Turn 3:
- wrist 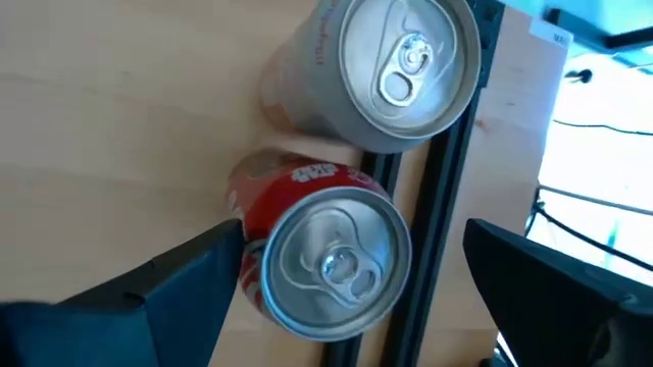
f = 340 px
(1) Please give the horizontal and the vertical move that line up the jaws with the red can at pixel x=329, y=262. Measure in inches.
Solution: 0.4 inches to the left, then 0.4 inches down
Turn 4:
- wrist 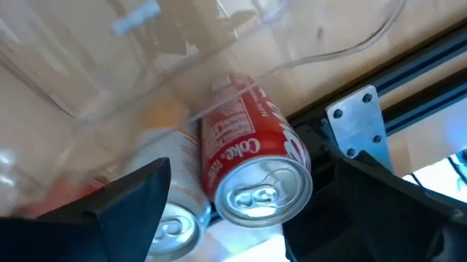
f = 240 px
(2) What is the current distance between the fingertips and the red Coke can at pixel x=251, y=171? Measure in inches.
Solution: 0.7 inches
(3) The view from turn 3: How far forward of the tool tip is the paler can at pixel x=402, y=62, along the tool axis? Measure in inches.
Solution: 1.3 inches
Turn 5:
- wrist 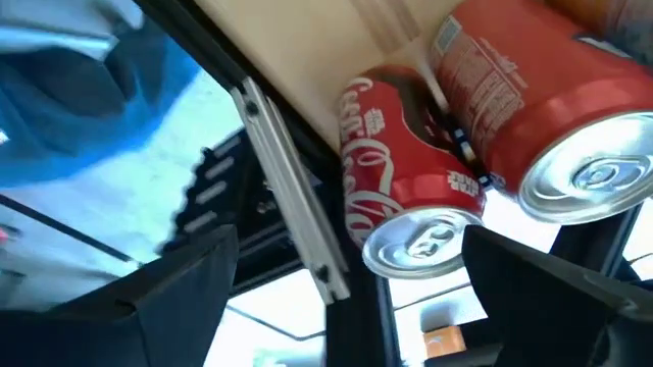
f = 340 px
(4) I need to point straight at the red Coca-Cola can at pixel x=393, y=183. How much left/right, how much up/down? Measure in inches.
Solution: 0.7 inches to the right, then 0.0 inches up
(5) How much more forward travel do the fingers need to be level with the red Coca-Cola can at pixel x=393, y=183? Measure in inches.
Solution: 2.1 inches
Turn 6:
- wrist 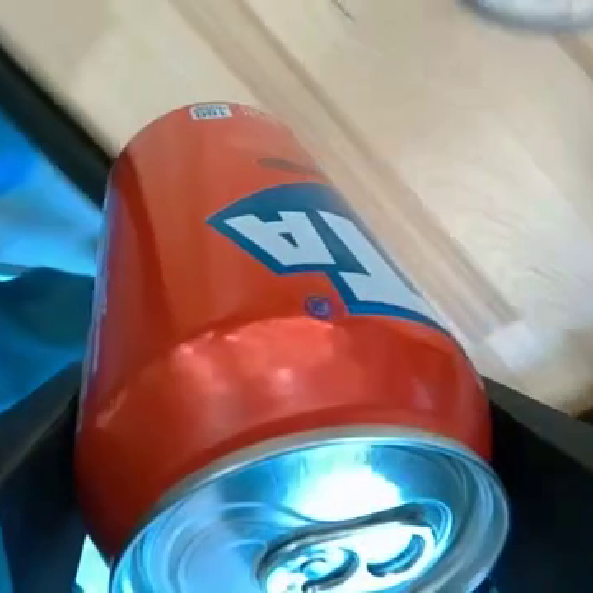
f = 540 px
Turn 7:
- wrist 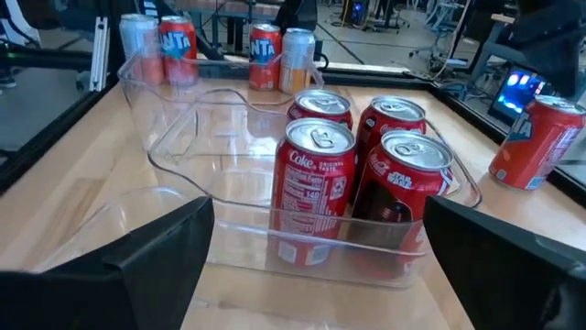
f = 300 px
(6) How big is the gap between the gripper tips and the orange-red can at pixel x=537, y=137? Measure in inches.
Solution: 16.3 inches
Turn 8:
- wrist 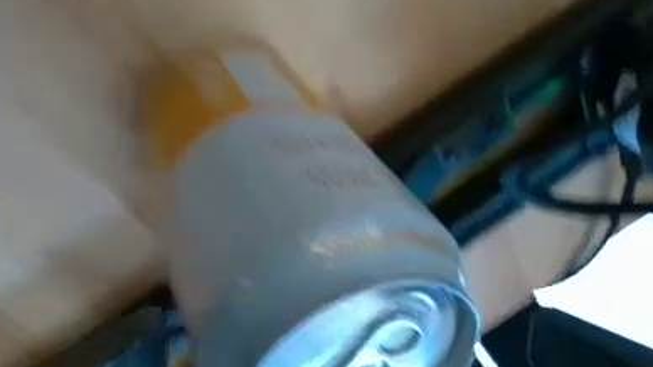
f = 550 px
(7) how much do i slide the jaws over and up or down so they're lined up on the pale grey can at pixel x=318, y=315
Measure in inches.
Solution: 0.4 inches to the left, then 0.2 inches up
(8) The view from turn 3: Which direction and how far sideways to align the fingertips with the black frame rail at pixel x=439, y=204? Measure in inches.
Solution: 2.9 inches to the right
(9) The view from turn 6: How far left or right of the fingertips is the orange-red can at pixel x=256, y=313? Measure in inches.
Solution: 0.4 inches to the left
